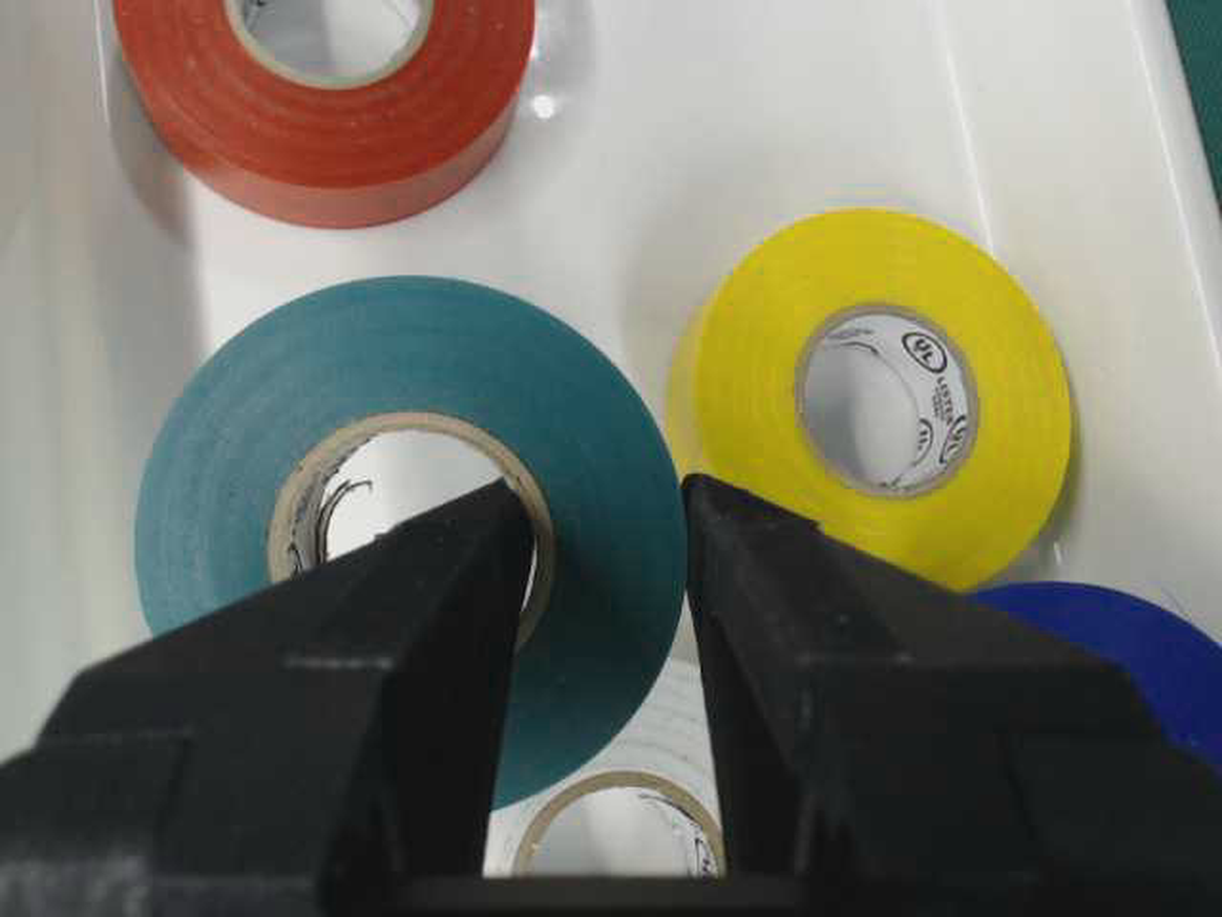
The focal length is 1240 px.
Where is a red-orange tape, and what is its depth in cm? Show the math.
Location: (371, 153)
Edge pixels: (149, 113), (510, 113)
Span in the image = 510 − 149 = 361 px
Physical span ≈ 6.3 cm
Depth = focal length × physical span / span in the image = 1240 × 6.3 / 361 = 21.6 cm
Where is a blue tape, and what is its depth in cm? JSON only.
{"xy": [455, 348], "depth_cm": 14.3}
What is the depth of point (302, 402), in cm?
14.2
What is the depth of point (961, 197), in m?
0.262
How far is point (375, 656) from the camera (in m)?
0.093
